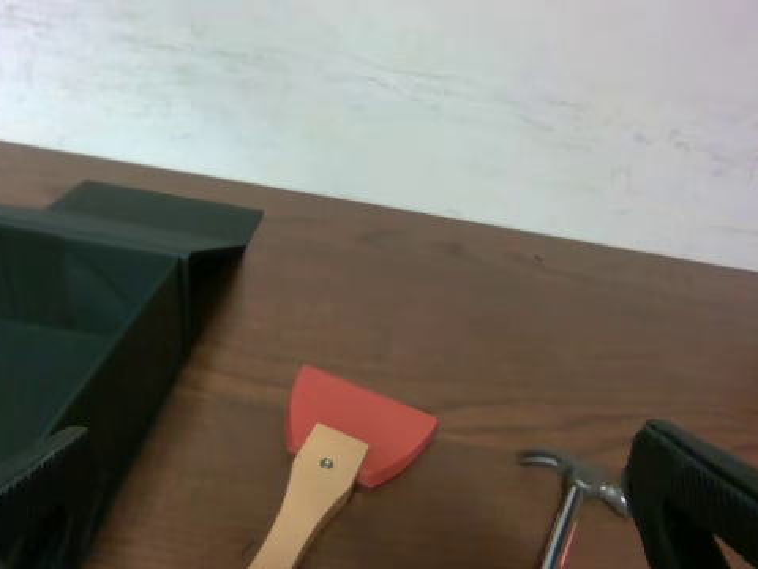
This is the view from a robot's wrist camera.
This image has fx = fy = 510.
Tell me how to nudge the arm so it's aiming right at the hammer at x=586, y=481. Answer in a sentence.
Slide 6.0 inches right and 6.7 inches down.
Is the gripper going to be short of the hammer at x=586, y=481 even after moving 13 inches in the direction it points?
No.
